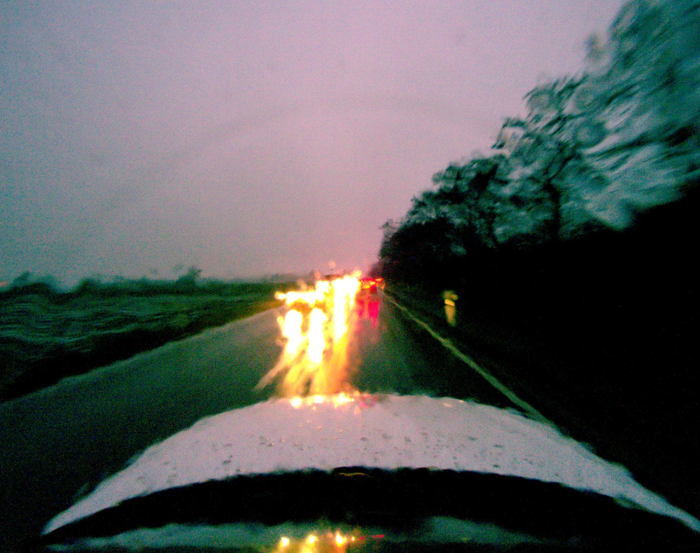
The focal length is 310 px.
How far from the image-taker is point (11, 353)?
1246 cm

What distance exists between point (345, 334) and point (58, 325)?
2331cm

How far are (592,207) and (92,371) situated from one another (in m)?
18.6

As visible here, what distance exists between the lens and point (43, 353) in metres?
12.5

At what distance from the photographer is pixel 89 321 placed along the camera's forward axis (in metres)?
22.6

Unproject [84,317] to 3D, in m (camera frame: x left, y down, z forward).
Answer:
(20.64, 3.19, 25.16)

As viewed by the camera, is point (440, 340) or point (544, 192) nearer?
point (440, 340)

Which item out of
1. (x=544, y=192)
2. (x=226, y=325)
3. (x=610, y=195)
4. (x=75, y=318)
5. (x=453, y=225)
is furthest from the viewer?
(x=75, y=318)

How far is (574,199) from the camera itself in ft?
47.5

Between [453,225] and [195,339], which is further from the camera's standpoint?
[453,225]

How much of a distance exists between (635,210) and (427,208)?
66.4 feet

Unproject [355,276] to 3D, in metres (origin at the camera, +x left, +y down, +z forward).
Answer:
(-0.44, -0.02, 24.07)

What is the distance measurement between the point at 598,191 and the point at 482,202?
7.14 meters

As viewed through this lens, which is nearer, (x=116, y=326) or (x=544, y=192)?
(x=544, y=192)

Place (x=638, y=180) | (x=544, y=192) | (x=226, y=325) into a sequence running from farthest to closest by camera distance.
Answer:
(x=544, y=192)
(x=226, y=325)
(x=638, y=180)

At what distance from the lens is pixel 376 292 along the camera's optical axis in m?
24.0

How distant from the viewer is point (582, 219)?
13563 millimetres

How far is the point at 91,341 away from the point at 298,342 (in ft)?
42.1

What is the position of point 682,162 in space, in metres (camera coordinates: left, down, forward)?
(-6.39, -2.15, 5.83)

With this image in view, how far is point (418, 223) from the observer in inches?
1245

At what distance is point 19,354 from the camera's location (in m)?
12.5

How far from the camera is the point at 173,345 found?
8.24 metres

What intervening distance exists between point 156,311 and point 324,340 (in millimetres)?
28362
